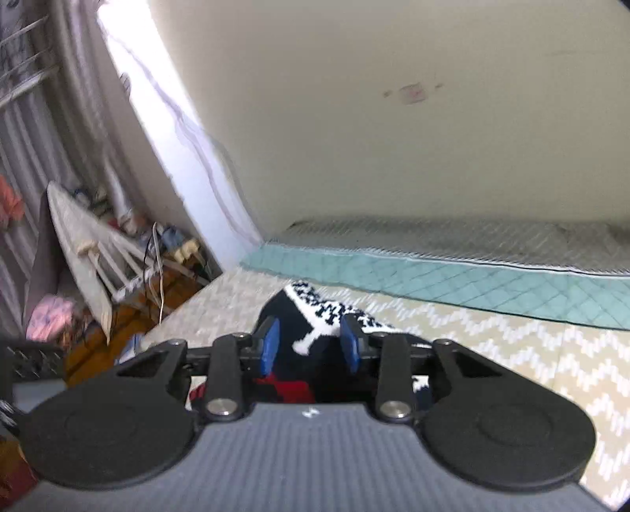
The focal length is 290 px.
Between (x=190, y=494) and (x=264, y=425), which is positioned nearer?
(x=190, y=494)

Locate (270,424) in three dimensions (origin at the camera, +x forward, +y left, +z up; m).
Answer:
(0.057, 0.011, -0.034)

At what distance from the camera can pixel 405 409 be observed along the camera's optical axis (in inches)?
2.36

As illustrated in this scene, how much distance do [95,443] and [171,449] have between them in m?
0.018

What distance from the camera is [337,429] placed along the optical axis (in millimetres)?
55

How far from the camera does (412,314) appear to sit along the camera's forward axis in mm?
340

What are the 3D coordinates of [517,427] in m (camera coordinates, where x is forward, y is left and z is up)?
(0.046, -0.043, -0.035)

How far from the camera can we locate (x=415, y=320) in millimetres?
329

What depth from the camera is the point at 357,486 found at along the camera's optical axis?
4.0cm

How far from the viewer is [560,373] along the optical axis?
0.171 metres

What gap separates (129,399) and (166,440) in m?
0.019

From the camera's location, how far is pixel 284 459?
46 millimetres

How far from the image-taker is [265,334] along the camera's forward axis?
100mm

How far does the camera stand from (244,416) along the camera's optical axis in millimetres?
59

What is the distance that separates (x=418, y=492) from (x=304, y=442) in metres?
0.025

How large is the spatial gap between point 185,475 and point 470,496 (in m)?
0.050

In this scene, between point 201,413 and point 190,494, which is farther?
point 201,413

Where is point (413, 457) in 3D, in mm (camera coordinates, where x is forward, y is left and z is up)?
(46, -18, -36)

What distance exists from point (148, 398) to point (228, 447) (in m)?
0.026

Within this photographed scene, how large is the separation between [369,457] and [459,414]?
24 mm
